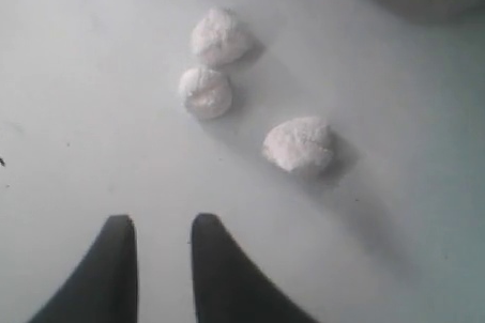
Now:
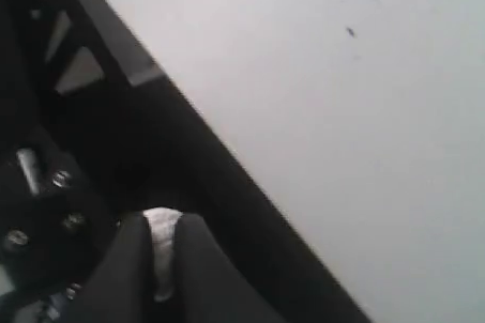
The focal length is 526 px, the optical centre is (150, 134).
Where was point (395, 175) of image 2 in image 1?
hidden
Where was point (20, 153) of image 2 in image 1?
out of view
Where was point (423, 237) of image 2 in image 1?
out of view
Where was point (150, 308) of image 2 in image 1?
on the gripper
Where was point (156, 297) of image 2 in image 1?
on the gripper
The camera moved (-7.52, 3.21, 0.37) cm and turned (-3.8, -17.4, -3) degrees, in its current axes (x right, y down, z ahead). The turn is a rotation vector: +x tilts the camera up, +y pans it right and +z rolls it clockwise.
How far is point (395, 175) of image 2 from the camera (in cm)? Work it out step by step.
In image 1: hidden, so can't triangulate
Estimated depth: about 21.0 cm
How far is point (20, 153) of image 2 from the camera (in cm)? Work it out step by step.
In image 1: out of view, so can't triangulate
Estimated depth: about 46.9 cm
